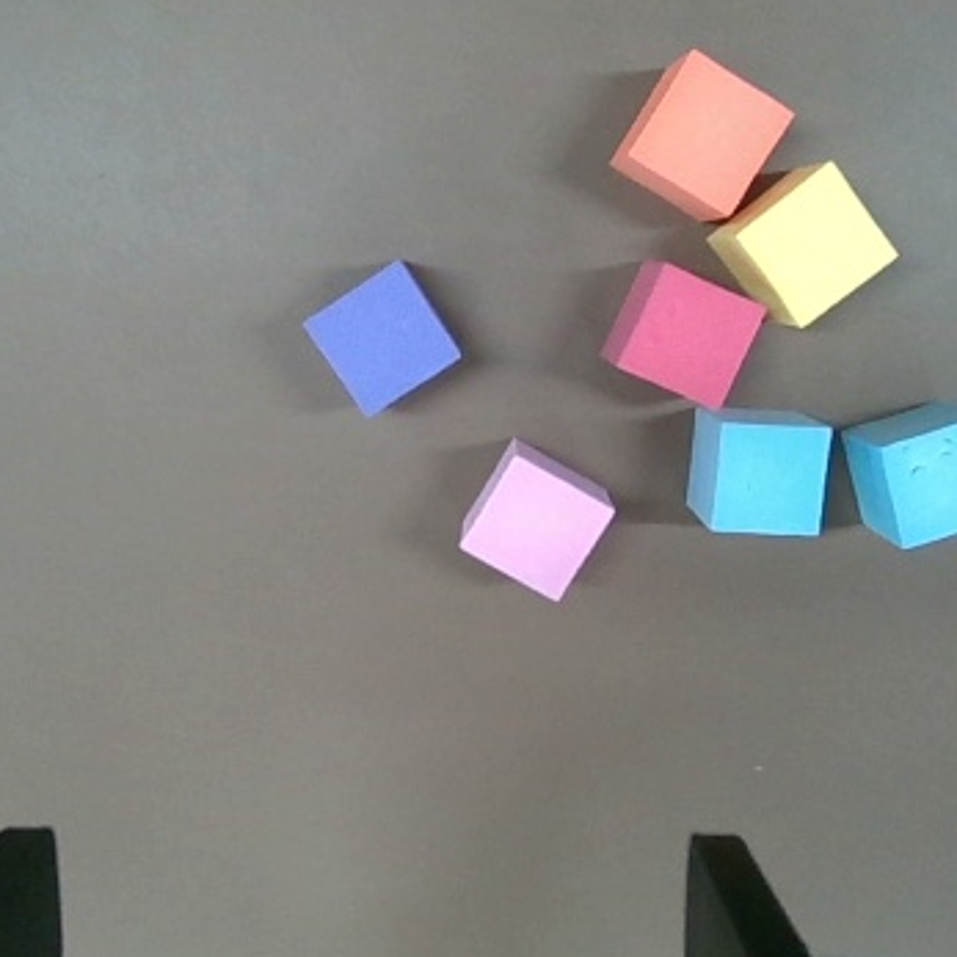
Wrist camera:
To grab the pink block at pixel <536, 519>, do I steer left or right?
Right
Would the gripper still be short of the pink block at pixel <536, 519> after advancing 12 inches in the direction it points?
Yep
